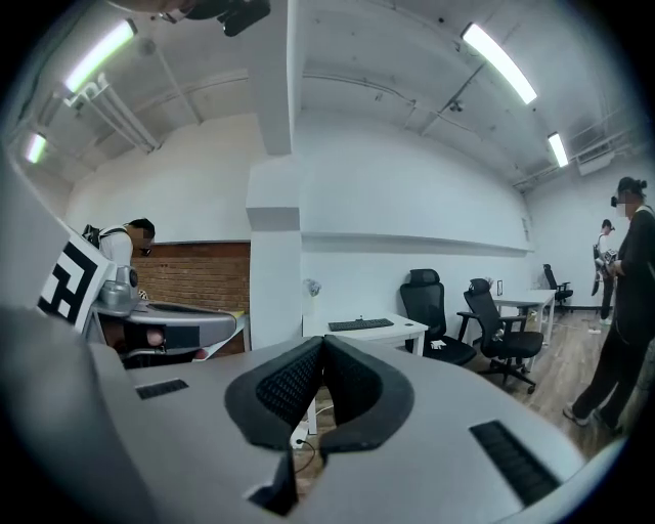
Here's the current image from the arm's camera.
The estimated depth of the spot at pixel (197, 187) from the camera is 1209 mm.
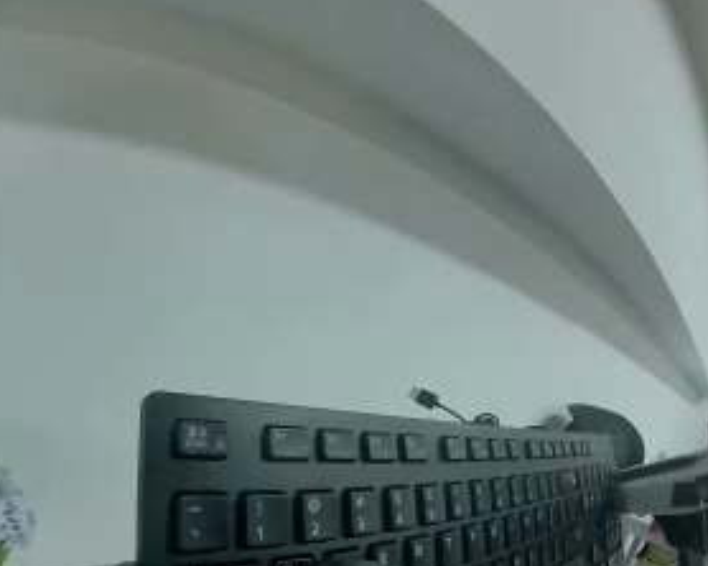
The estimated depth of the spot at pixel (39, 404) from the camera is 251 mm.
